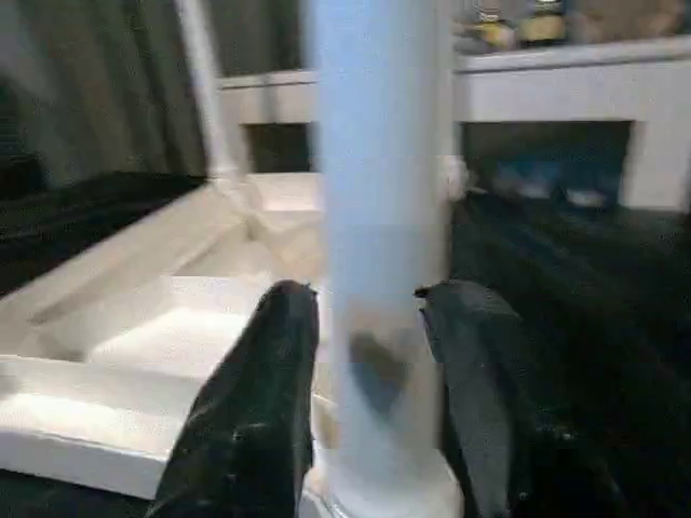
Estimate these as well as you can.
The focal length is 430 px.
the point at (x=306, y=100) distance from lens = 24 inches
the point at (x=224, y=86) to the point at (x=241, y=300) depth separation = 12 inches
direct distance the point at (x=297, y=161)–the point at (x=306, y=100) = 4 inches
